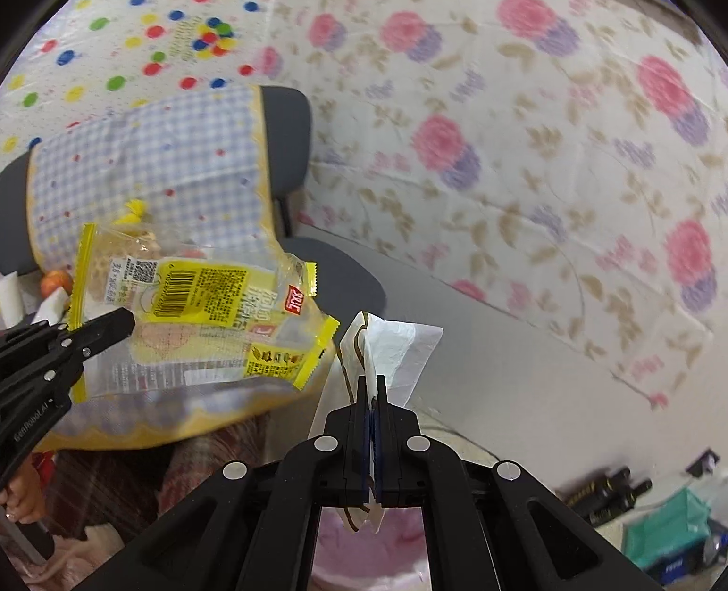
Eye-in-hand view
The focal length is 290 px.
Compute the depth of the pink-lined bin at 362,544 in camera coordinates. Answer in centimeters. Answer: 42.6 centimeters
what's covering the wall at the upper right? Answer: It's a white covering with a pink and purple flower pattern.
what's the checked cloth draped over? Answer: It's draped over a dark grey chair.
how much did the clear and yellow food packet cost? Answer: Can't tell from a photo.
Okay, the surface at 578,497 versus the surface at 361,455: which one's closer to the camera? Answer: the surface at 361,455
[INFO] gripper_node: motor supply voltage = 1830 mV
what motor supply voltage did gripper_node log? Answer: It logged 1830 mV.
